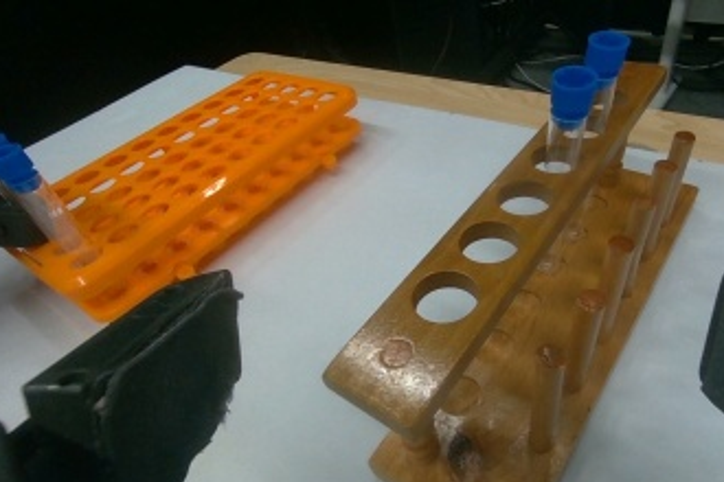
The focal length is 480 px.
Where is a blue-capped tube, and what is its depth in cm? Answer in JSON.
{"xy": [573, 82], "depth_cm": 17.9}
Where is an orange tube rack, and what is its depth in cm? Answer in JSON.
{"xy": [163, 198], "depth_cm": 30.0}
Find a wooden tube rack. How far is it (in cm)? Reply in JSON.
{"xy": [448, 465], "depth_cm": 18.9}
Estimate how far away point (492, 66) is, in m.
1.729
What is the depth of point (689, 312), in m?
0.242
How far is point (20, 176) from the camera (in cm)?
22.4
